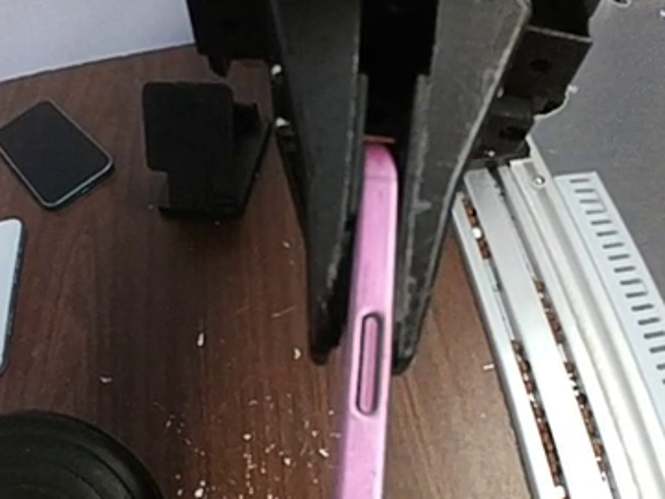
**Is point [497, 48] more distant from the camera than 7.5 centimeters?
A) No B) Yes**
B

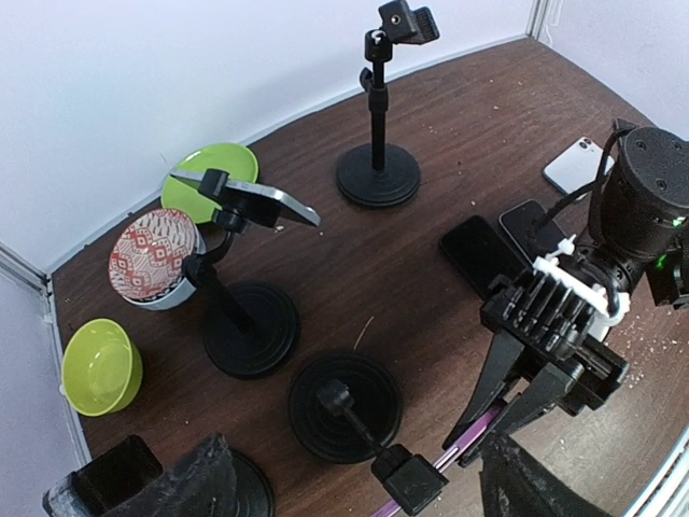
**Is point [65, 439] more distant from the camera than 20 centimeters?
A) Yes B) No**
A

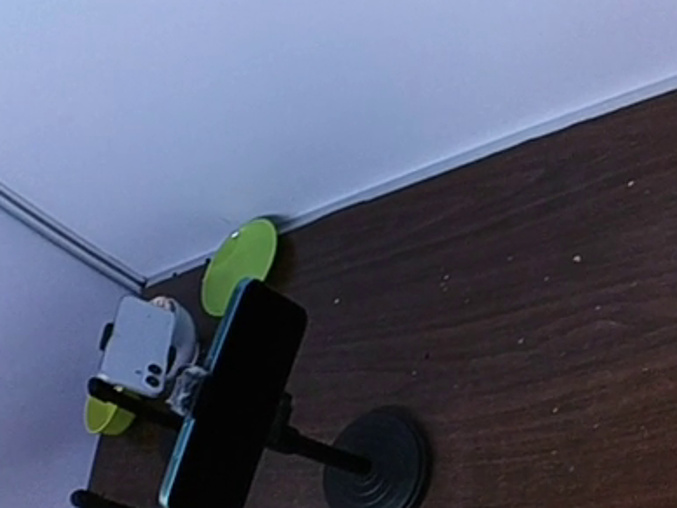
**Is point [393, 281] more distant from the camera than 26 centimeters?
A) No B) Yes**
B

